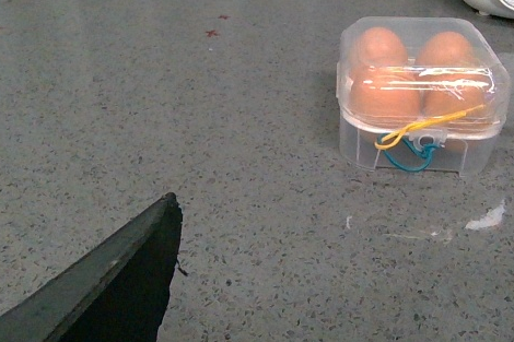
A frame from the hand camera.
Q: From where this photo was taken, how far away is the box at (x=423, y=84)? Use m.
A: 0.247 meters
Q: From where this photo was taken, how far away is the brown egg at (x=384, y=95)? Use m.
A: 0.248 meters
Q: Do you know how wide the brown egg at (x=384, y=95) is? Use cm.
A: 4.0 centimeters
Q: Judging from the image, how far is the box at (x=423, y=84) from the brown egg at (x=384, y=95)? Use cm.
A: 2.3 centimeters
